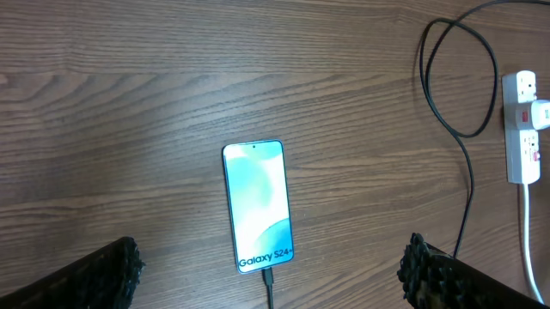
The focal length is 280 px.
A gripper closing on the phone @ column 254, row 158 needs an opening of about 7.4 centimetres.
